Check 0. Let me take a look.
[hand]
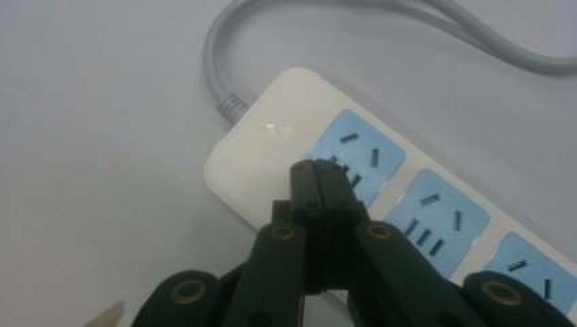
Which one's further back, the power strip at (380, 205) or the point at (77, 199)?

the point at (77, 199)

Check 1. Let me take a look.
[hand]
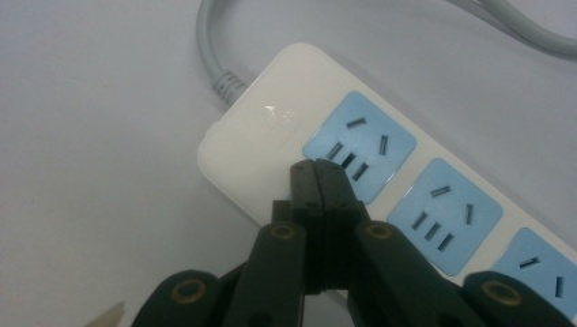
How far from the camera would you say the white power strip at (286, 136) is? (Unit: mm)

about 119 mm

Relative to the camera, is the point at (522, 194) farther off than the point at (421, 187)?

yes

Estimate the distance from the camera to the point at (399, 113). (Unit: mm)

about 120 mm

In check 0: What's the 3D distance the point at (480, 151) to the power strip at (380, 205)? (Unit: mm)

about 75 mm

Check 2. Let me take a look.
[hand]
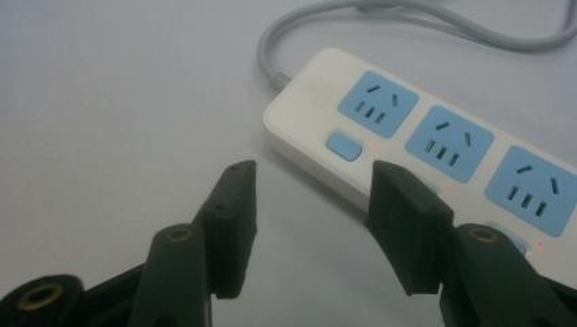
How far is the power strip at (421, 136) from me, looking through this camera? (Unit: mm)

about 154 mm

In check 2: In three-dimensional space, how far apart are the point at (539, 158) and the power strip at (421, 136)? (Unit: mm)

about 55 mm

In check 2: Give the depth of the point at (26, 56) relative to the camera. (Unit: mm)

about 250 mm

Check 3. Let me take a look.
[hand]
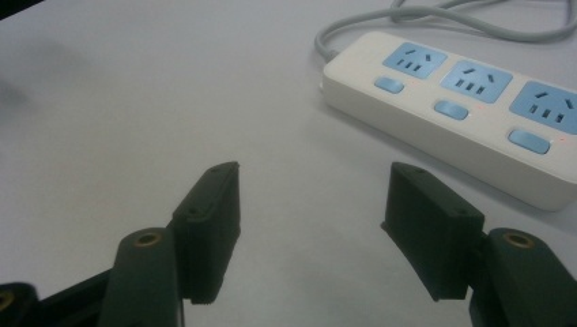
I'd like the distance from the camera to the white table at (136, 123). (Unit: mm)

about 251 mm

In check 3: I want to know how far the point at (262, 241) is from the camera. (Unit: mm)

about 173 mm

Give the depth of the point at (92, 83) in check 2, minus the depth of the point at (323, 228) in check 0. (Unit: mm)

152 mm

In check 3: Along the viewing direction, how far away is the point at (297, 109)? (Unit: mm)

about 236 mm

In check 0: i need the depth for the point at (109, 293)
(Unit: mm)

about 150 mm

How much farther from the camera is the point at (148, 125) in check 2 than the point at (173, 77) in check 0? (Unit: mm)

41 mm

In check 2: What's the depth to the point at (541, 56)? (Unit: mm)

about 201 mm

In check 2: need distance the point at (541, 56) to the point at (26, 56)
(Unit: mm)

about 400 mm

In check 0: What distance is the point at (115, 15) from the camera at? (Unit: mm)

about 177 mm

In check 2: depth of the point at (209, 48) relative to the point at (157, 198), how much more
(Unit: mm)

about 46 mm

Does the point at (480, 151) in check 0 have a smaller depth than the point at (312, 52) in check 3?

yes

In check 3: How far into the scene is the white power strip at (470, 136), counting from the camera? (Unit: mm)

about 163 mm

